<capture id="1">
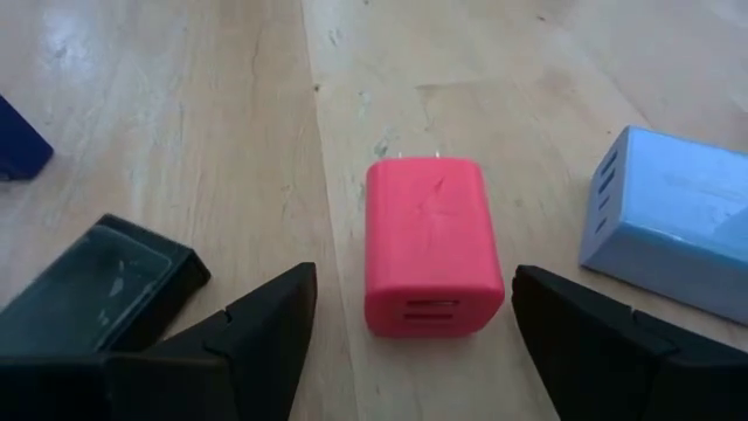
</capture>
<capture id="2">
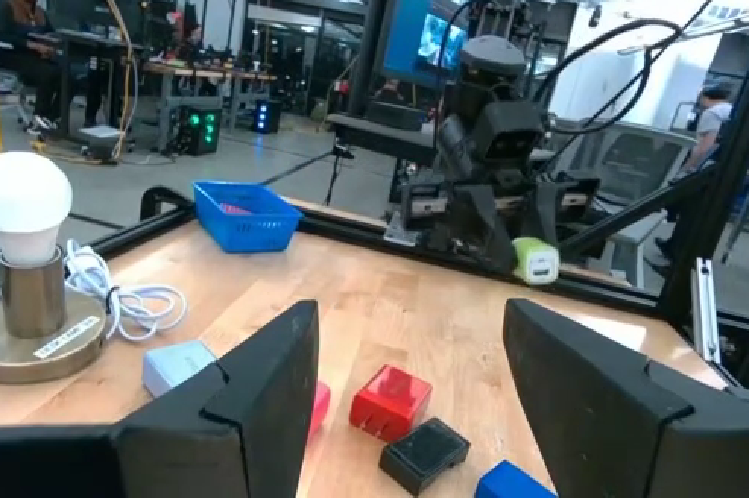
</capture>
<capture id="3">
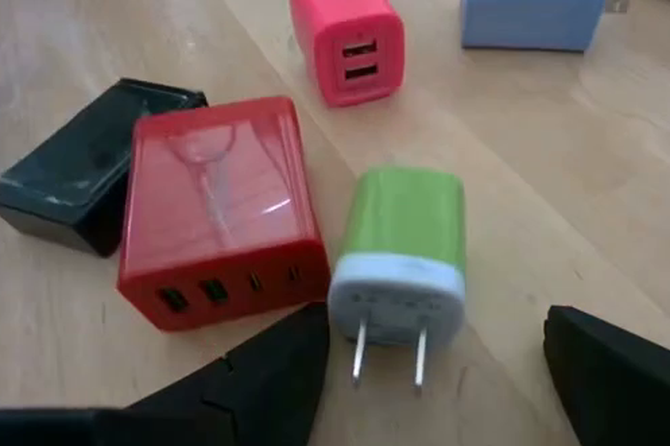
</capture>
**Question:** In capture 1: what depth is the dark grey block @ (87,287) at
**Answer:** 3.8 in

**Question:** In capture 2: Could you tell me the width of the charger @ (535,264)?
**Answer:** 1.3 in

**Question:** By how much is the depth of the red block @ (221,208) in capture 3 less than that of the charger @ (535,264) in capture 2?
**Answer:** 11.0 in

